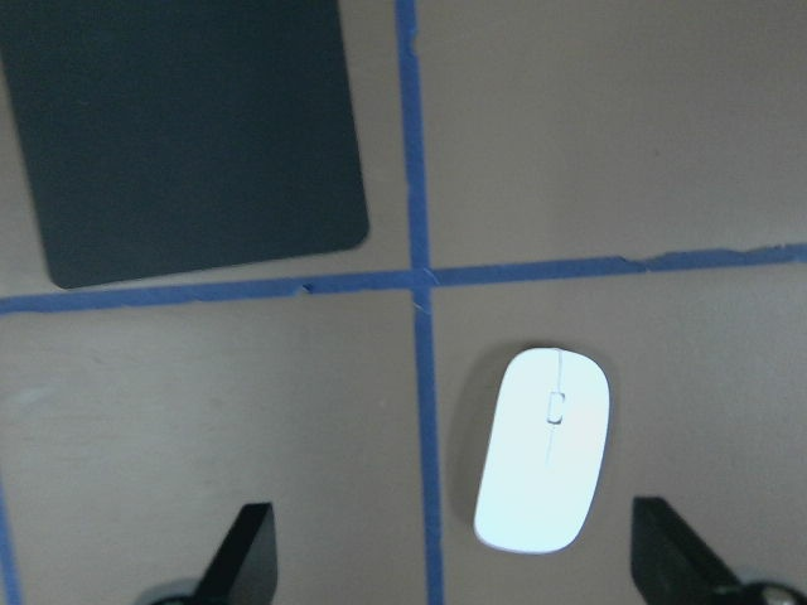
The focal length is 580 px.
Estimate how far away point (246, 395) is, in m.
0.308
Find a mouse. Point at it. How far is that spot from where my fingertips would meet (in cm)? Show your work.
Where the fingertips would meet: pixel (450, 517), depth ≈ 16.0 cm
Mouse: pixel (552, 402), depth ≈ 30.0 cm
Forward = object depth - fingertip depth = 30.0 - 16.0 = 14.0 cm
Right of the fingertips ≈ 6.2 cm
Down from the fingertips ≈ -0.6 cm
Straight-line distance = √(forward² + right² + down²) = √(14.0² + 6.2² + (-0.6)²) = 15.3 cm
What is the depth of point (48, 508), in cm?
31.8
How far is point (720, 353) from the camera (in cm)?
30.8
